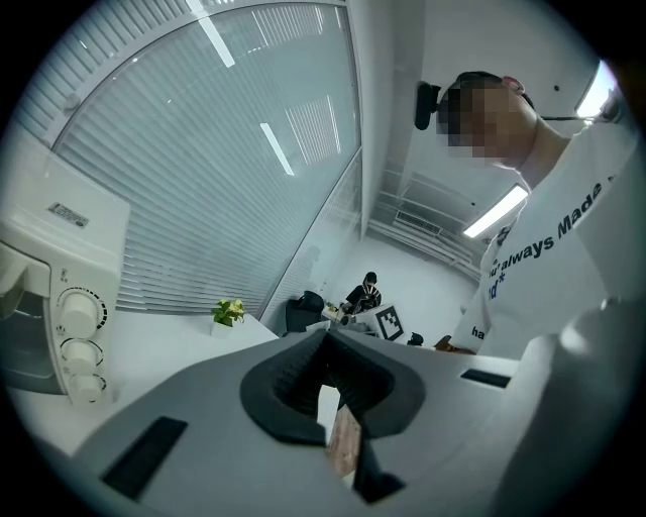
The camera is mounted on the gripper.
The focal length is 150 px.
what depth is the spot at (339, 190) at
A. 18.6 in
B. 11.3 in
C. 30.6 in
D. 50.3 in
D
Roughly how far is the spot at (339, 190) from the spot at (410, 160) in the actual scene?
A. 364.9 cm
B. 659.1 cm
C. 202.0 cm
C
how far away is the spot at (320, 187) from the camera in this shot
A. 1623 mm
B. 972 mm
B
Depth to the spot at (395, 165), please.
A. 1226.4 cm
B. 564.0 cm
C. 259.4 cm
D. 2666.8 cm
C
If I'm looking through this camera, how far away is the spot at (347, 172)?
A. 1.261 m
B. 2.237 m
A
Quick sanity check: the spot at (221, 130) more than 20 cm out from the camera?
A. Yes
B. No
A
